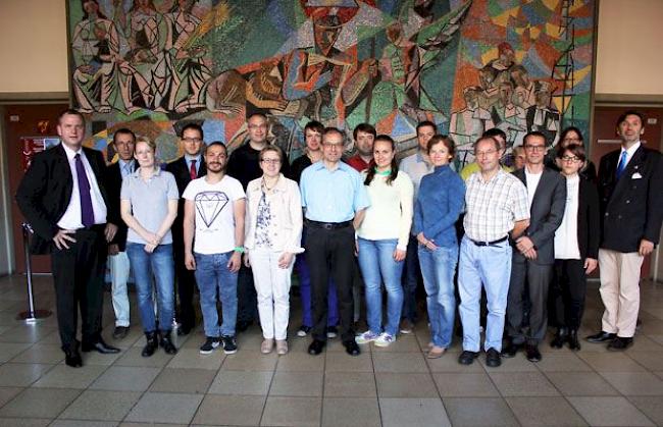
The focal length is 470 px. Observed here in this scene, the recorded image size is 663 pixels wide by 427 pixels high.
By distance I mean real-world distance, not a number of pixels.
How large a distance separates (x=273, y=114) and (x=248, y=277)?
6.66ft

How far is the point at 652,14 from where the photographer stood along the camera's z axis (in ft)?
17.8

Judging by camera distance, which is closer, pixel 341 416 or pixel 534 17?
pixel 341 416

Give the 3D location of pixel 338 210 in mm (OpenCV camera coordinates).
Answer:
(48, -22, 3420)

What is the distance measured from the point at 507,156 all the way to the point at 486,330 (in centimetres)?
243

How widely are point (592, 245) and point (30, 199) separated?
404 centimetres

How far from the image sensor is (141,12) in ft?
17.2

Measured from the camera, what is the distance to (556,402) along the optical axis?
112 inches

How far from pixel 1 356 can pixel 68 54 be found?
338 cm

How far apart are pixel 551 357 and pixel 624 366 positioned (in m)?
0.48

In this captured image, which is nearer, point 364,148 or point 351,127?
point 364,148

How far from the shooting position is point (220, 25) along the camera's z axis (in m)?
5.22

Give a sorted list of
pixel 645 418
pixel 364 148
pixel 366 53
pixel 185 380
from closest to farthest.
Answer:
1. pixel 645 418
2. pixel 185 380
3. pixel 364 148
4. pixel 366 53

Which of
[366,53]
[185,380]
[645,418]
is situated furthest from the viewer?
[366,53]

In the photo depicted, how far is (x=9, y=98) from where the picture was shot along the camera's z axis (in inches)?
219

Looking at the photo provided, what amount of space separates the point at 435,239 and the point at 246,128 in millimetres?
2789

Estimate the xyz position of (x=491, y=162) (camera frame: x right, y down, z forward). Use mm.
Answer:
(1073, -343, 3191)

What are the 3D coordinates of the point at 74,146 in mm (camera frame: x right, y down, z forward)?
(-1842, -483, 3410)

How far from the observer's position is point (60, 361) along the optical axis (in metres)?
3.46

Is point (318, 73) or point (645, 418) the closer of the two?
point (645, 418)

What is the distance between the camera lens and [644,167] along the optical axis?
11.8ft

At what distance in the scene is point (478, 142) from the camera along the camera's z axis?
3240 mm

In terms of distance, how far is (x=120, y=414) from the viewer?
2.70 meters
